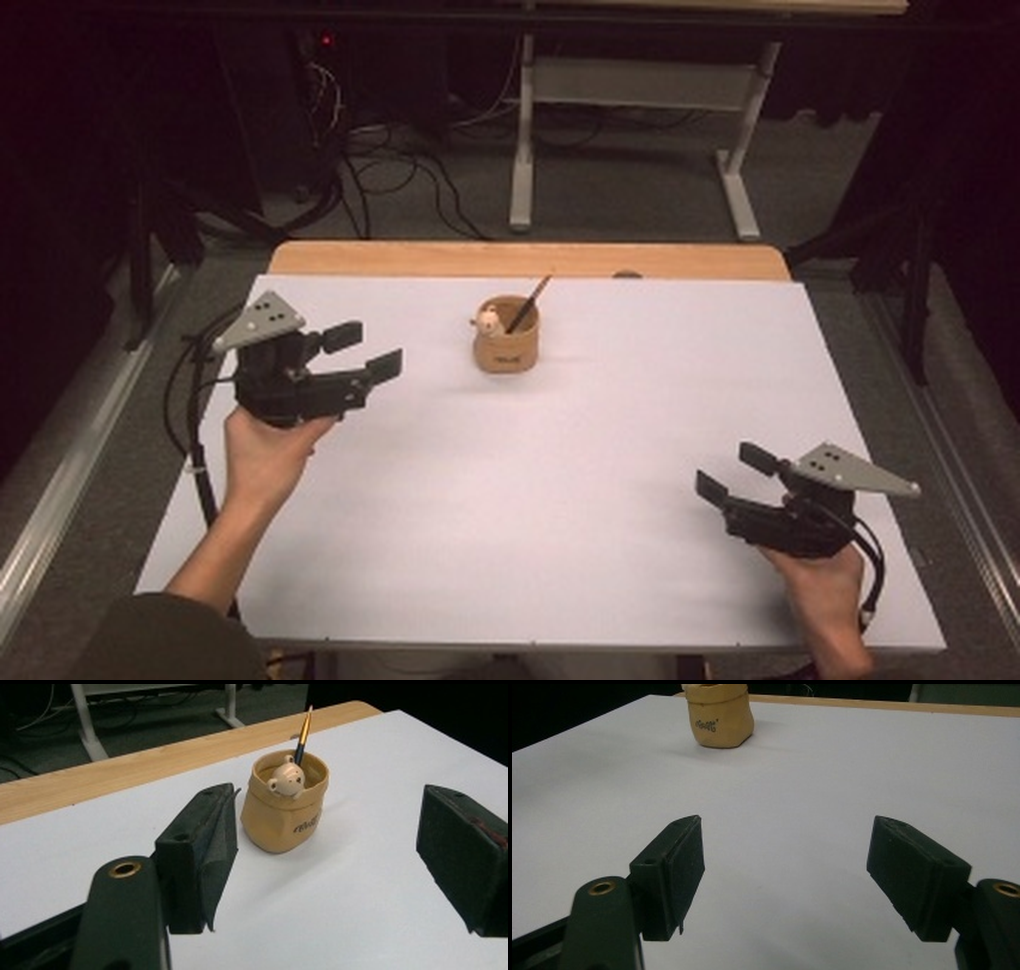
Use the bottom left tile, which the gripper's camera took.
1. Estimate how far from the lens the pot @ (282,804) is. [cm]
It's 28.8 cm away.
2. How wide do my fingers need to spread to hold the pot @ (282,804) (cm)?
It measures about 7.6 cm.
